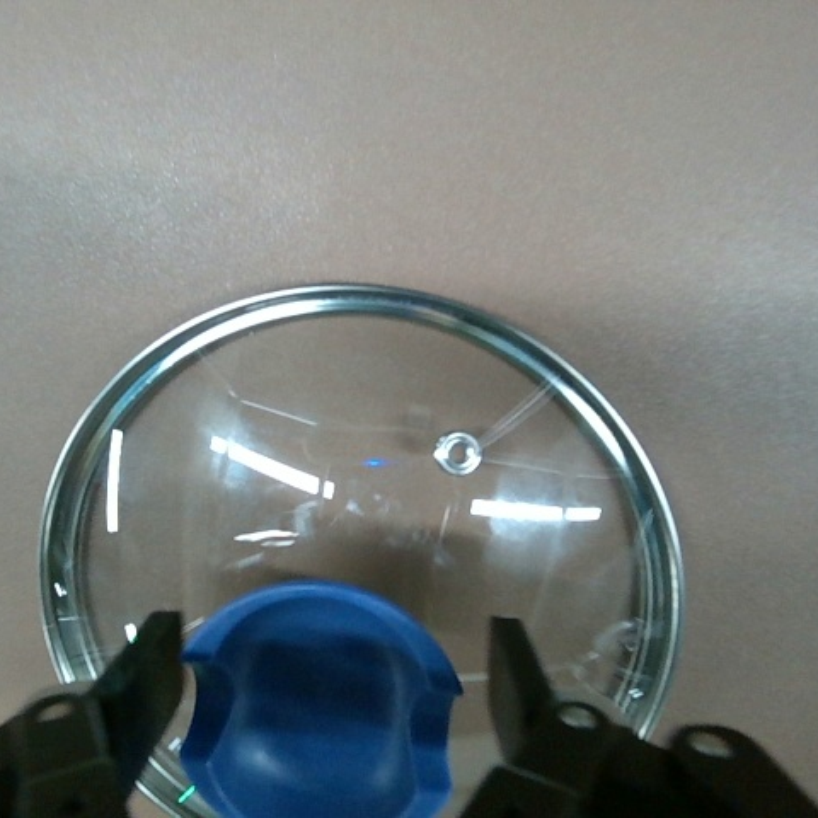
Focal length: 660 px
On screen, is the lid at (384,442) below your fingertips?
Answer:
No.
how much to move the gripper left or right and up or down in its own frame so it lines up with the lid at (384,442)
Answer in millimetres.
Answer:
Move 12 millimetres right and 54 millimetres up.
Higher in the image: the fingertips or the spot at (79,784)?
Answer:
The fingertips are higher in the image.
